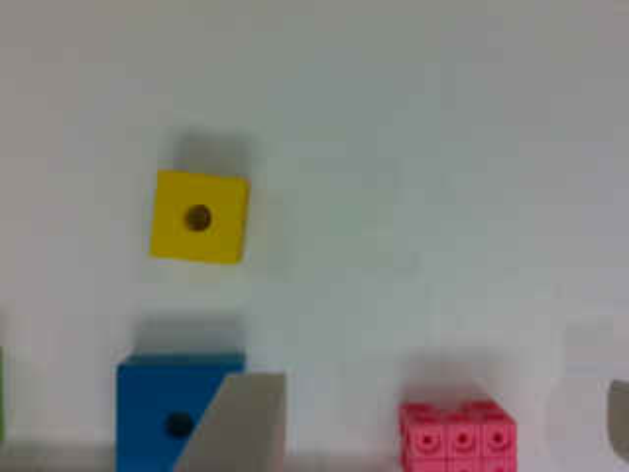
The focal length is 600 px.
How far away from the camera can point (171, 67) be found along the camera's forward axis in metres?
0.37

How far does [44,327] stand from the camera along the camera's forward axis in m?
0.37

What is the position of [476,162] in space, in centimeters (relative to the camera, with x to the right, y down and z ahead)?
(9.9, -4.4, 37.1)

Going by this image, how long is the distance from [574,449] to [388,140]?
0.731ft

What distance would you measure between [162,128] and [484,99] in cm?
19.7

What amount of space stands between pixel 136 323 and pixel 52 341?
5.2 cm

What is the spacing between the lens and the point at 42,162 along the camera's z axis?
0.37 meters

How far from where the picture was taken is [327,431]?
37.3cm

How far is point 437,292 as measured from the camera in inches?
14.65

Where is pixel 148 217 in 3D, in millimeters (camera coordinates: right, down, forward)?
(-102, -11, 370)

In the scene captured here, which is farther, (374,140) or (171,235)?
(374,140)

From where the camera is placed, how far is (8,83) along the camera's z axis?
1.203 feet

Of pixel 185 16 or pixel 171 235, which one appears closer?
pixel 171 235

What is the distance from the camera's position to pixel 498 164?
37.1cm

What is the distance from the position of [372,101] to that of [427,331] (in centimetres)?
14.5

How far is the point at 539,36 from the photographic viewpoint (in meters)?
0.37

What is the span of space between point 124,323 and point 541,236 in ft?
0.86

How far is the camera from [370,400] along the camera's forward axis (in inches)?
14.68

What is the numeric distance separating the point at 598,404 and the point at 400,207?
0.566ft

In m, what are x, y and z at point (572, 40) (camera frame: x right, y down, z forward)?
(0.156, -0.118, 0.370)
